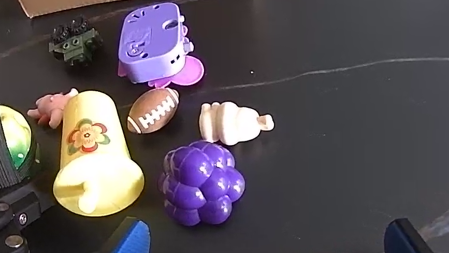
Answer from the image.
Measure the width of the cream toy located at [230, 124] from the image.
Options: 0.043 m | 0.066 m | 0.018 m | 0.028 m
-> 0.018 m
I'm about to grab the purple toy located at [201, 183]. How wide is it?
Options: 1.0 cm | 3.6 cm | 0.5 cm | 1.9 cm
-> 3.6 cm
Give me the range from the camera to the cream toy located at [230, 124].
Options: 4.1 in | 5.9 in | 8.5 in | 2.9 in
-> 5.9 in
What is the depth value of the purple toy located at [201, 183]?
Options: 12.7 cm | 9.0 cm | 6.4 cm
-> 12.7 cm
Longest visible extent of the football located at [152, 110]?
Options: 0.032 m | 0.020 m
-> 0.032 m
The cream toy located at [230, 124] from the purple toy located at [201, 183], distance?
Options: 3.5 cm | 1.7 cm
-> 3.5 cm
